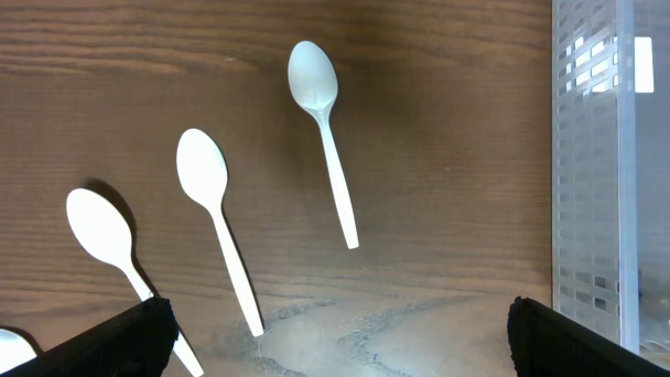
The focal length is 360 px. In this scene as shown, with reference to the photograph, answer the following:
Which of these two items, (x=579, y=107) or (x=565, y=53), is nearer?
(x=579, y=107)

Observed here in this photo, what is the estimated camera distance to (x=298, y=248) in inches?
10.90

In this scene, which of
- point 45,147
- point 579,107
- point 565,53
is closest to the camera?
point 579,107

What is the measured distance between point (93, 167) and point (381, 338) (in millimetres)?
264

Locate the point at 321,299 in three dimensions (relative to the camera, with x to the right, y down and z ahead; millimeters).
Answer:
(-11, 85, 274)

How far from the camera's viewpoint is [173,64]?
0.289 m

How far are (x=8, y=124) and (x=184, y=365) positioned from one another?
24.0 cm

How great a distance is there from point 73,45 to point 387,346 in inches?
13.72

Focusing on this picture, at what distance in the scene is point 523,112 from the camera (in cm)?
28.1

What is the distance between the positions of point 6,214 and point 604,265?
428mm

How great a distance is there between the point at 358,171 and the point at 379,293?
96 mm

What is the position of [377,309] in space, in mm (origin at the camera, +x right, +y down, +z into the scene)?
(32, 92, 273)

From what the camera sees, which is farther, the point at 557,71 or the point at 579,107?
the point at 557,71

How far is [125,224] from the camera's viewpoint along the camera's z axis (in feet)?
0.896

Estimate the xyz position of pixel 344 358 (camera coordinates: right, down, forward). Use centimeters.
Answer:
(0.7, 13.0, 27.1)

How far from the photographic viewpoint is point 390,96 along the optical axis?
0.931ft

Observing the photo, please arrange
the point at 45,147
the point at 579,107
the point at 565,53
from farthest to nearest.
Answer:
the point at 45,147 > the point at 565,53 > the point at 579,107

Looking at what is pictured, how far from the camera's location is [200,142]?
28.3 centimetres

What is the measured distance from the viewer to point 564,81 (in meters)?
0.264

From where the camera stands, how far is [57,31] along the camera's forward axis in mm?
293

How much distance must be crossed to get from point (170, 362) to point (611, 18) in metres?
0.379

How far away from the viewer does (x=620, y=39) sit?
0.656ft
